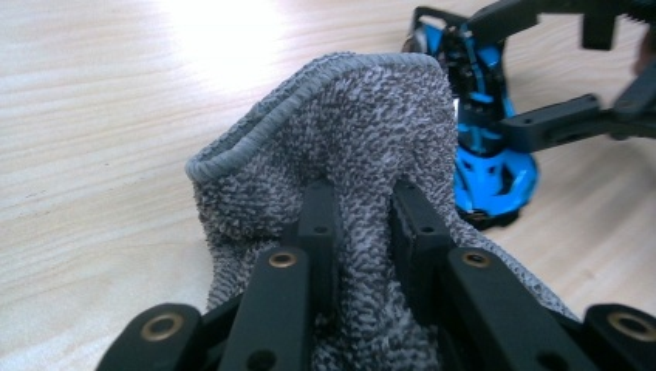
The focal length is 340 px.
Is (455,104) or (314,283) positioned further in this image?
(455,104)

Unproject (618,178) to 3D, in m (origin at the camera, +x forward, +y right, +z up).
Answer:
(0.222, 0.193, 0.005)

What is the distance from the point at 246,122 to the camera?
95 millimetres

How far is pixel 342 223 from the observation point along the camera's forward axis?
8.9cm

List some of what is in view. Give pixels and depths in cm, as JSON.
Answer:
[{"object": "car", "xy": [488, 155], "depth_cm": 17.4}, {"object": "cloth", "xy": [348, 139], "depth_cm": 9.2}]

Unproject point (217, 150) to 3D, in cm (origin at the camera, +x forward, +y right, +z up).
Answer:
(9.6, -3.2, 1.0)

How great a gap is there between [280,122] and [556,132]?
13.8 centimetres

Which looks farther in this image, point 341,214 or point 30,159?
point 30,159

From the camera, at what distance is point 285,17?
0.247 metres

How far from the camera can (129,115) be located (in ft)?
0.570

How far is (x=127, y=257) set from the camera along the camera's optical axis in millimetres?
137

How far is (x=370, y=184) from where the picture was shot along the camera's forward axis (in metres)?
0.092

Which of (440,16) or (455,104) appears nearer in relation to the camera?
(455,104)

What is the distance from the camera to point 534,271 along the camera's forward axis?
0.170 m

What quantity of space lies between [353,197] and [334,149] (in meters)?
0.014

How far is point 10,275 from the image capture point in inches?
4.93

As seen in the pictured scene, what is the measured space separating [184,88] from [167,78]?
0.013m

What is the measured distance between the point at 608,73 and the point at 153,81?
367mm
